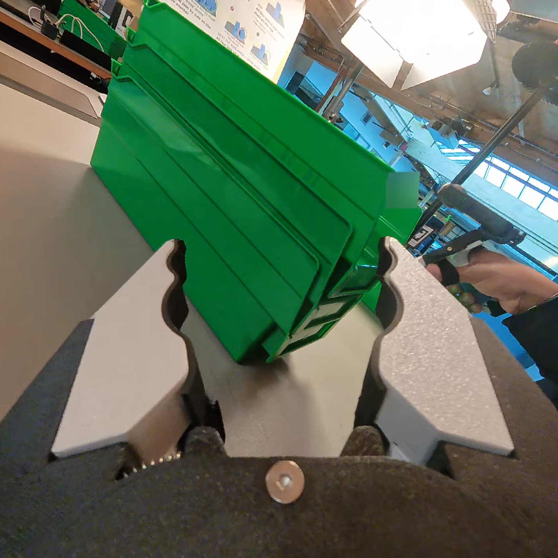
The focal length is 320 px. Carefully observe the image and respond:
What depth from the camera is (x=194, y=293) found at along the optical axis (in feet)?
0.816

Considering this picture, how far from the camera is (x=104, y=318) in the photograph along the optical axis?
8.9 cm

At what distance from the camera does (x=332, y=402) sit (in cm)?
26.6

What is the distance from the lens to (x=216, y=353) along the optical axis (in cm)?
22.7

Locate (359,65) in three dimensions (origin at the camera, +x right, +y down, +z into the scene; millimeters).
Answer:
(211, -562, 806)

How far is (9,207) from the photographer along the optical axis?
0.213m

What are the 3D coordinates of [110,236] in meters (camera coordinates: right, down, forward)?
(-0.136, -0.035, 0.256)

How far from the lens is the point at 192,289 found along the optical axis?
0.820 ft

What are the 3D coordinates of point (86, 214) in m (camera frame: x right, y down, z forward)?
(-0.158, -0.053, 0.259)

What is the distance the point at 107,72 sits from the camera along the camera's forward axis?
1.386 m

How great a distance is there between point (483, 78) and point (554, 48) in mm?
4372

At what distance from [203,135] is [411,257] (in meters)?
0.186

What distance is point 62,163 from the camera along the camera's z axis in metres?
0.296

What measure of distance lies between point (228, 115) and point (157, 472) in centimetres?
21.9

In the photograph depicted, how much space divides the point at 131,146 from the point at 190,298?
5.79 inches

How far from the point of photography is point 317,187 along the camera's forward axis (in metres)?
0.187

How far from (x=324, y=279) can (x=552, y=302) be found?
1.218 feet

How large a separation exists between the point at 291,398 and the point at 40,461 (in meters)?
0.196
